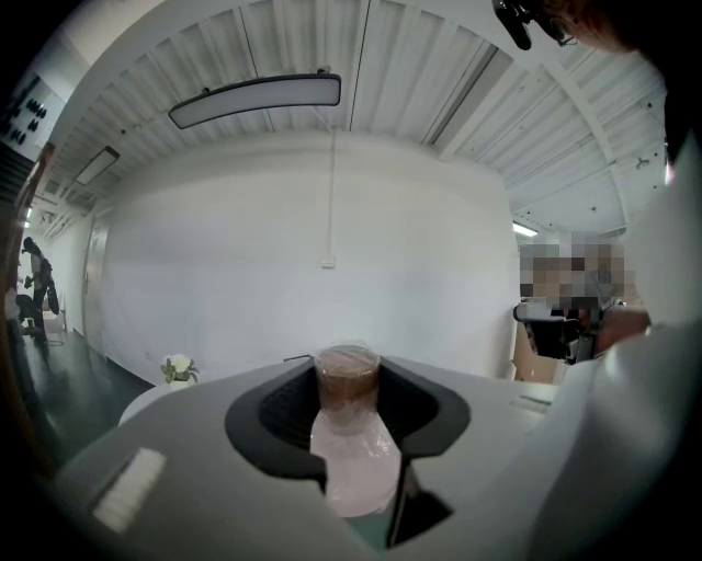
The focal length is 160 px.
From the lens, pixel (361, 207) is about 46.0 in away.
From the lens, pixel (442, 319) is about 45.8 in away.
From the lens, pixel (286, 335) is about 41.2 in away.
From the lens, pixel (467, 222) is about 49.6 in away.
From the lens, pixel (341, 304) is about 43.3 in away.
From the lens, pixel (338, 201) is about 45.5 in away.
